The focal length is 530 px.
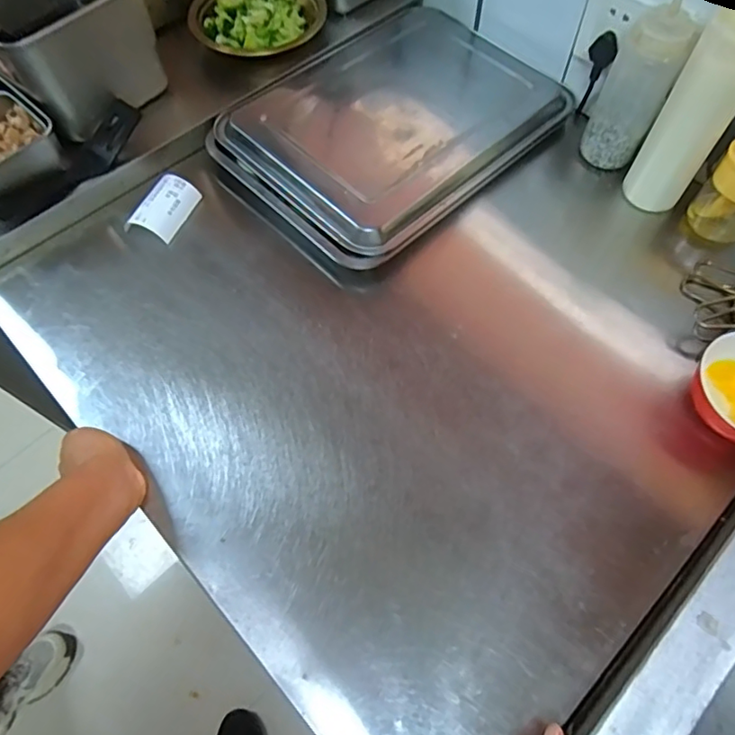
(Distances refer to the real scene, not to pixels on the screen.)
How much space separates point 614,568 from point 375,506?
0.687 ft

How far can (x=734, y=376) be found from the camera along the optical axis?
0.500 meters

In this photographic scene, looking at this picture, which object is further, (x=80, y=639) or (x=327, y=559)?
(x=80, y=639)

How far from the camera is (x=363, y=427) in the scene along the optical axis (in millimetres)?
500

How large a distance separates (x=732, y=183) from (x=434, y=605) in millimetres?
521

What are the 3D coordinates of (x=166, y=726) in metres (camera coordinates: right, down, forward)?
(-0.388, 0.697, 1.030)

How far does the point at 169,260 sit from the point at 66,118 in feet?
0.654

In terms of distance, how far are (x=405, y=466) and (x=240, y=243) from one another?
0.315 meters

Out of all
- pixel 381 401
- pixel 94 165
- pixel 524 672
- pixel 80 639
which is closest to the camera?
pixel 524 672

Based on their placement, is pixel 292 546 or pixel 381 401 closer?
pixel 292 546

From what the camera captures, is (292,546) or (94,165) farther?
(94,165)

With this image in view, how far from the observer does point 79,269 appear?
1.960 feet

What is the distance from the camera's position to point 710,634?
0.386 m

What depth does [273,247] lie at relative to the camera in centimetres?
59.8

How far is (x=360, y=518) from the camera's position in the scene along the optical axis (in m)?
0.463

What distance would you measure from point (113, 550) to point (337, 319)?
3.024 feet

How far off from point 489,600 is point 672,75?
21.53 inches

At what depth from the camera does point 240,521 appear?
1.532ft

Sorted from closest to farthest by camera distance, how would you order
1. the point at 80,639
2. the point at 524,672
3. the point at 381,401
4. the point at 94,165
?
the point at 524,672, the point at 381,401, the point at 94,165, the point at 80,639

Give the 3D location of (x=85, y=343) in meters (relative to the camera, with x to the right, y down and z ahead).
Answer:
(-0.288, -0.024, 0.554)

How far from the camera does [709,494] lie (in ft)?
1.586

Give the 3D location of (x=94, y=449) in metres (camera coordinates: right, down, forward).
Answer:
(-0.241, 0.073, 0.475)

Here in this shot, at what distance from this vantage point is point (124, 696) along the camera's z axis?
1057 millimetres
